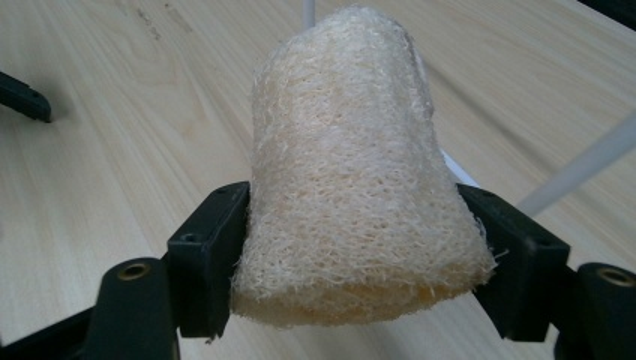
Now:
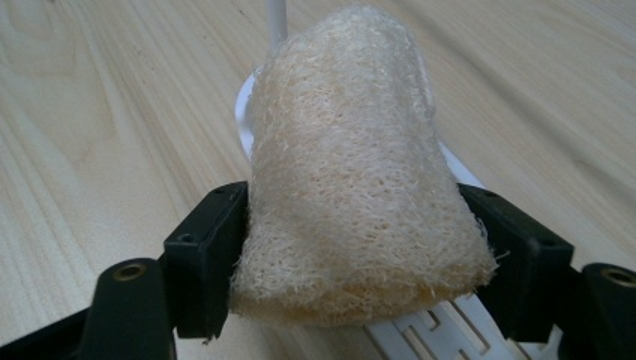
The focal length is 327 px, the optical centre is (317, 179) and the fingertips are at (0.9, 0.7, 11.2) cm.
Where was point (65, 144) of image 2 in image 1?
[176, 124]
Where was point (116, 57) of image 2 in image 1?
[200, 72]
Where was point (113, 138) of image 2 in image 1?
[205, 120]
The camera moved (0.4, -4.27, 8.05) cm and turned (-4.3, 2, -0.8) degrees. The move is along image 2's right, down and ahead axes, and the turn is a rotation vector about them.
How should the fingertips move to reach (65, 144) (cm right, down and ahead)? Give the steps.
In image 1: (176, 124)
Lens distortion: small
With the camera's turn undone = (176, 124) rotated by (4.3, -2, 0.8) degrees = (161, 95)
Disparity in x = 161 - 65 = 96 px
Pixels from centre = 161 - 317 = -156 px
Depth = (focal length * move right - pixels from centre * move ahead) / disparity = (327 * 0.4 - (-156) * 8.05) / 96 = (130.8 - (-1255.8)) / 96 = 1386.6 / 96 = 14.4 cm
Right of the camera = (x - centre x) * depth / focal length = (65 - 317) * 14.4 / 327 = -11.1 cm
Down from the camera = (y - centre y) * depth / focal length = (144 - 179) * 14.4 / 327 = -1.5 cm
From the fingertips = (right, down, depth) - fingertips = (-11.1, -1.5, 14.4) - (0.9, 0.7, 11.2) = (-12.0, -2.2, 3.2) cm
Between the fingers? no
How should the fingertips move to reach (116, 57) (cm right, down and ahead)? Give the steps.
In image 1: (200, 72)
Lens distortion: small
With the camera's turn undone = (200, 72) rotated by (4.3, -2, 0.8) degrees = (185, 41)
Disparity in x = 185 - 116 = 69 px
Pixels from centre = 185 - 317 = -132 px
Depth = (focal length * move right - pixels from centre * move ahead) / disparity = (327 * 0.4 - (-132) * 8.05) / 69 = (130.8 - (-1062.6)) / 69 = 1193.4 / 69 = 17.3 cm
Right of the camera ~ -10.8 cm
Down from the camera ~ -6.5 cm
From the fingertips = (right, down, depth) - fingertips = (-10.8, -6.5, 17.3) - (0.9, 0.7, 11.2) = (-11.7, -7.2, 6.1) cm
Between the fingers? no
